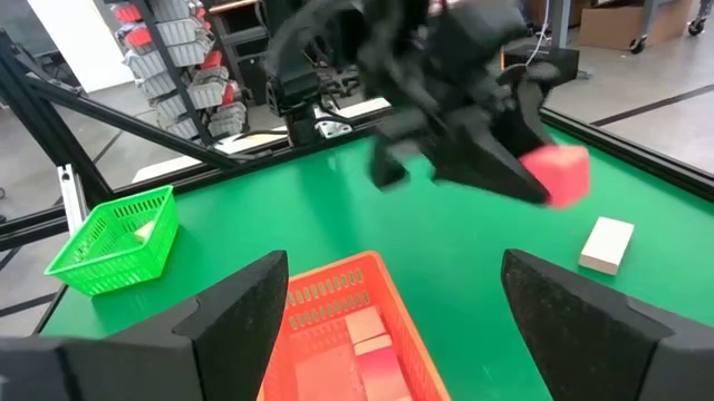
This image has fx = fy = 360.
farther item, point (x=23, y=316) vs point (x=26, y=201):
point (x=26, y=201)
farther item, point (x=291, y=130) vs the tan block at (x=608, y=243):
point (x=291, y=130)
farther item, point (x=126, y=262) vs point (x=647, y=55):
point (x=647, y=55)
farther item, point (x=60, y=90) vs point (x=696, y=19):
point (x=696, y=19)
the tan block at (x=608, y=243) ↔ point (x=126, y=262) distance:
495mm
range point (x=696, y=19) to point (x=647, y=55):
565mm
